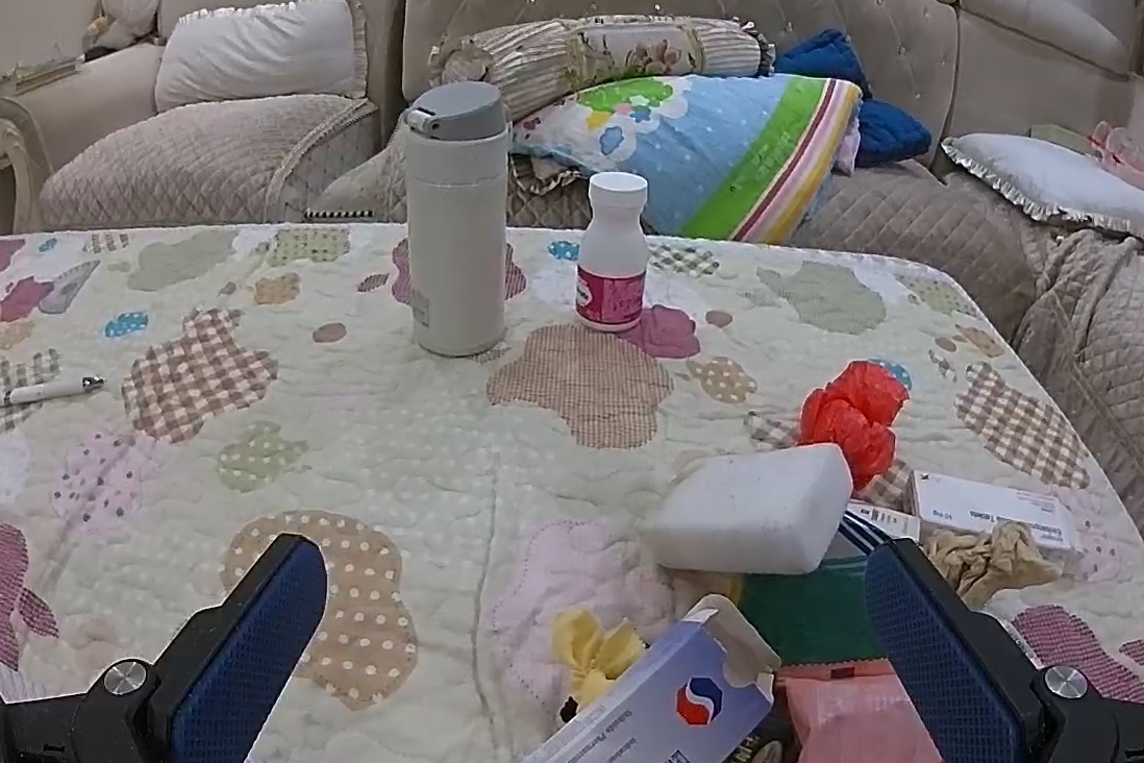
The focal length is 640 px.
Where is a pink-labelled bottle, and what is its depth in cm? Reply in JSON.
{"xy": [613, 260], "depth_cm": 43.5}
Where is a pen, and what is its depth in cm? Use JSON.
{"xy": [92, 382], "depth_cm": 36.0}
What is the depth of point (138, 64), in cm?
132.7
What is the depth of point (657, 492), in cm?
34.2
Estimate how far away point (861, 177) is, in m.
1.149
